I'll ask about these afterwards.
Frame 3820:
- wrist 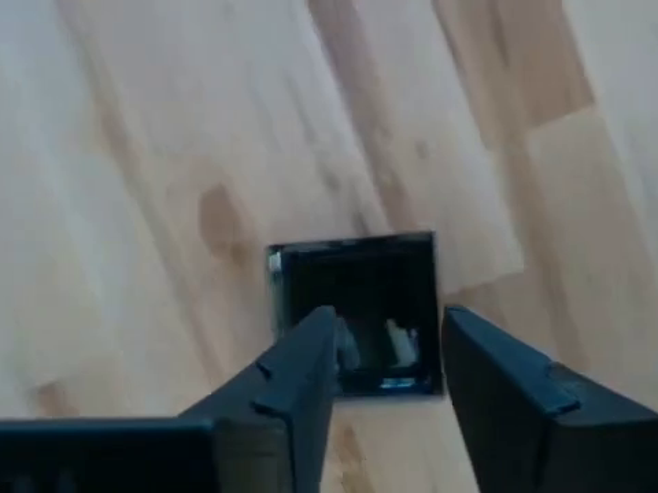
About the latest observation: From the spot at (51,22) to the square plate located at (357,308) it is 17.6 centimeters.
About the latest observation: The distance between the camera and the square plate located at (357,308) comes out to 16.6 centimeters.
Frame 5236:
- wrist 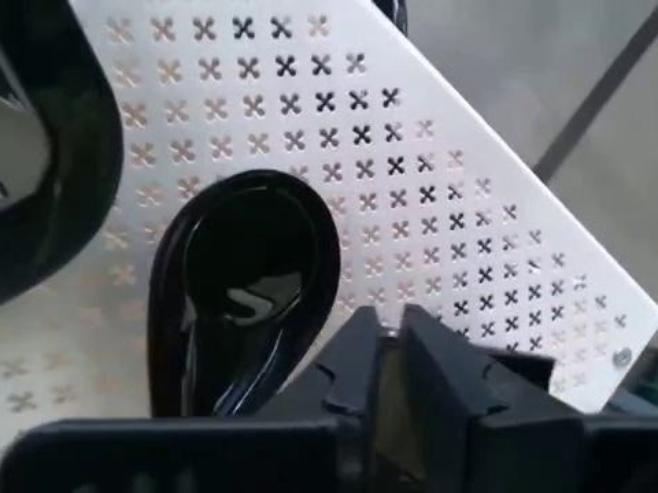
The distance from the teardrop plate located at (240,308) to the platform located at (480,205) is 9.6 centimeters.
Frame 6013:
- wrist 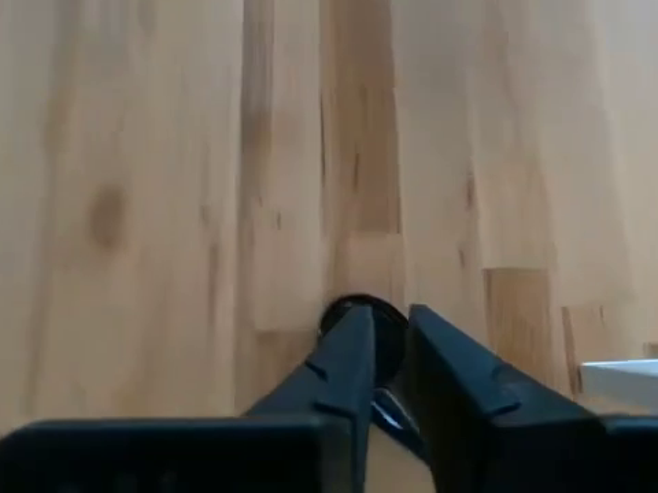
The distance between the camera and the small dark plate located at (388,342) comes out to 22.8 centimeters.
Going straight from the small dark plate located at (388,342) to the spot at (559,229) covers 12.3 centimeters.
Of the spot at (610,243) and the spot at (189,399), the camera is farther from the spot at (610,243).
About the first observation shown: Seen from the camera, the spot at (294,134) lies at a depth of 18.0 centimeters.
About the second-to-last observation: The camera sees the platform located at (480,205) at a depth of 16.4 centimeters.
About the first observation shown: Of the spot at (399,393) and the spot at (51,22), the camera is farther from the spot at (51,22).
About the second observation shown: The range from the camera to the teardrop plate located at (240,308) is 12.5 centimeters.
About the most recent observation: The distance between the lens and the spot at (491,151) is 25.8 centimeters.
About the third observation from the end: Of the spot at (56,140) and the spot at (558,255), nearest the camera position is the spot at (558,255).
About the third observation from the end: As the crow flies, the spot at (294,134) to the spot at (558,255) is 11.5 centimeters.
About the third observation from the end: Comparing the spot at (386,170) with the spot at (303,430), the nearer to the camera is the spot at (303,430).
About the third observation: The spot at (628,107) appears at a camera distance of 27.3 centimeters.
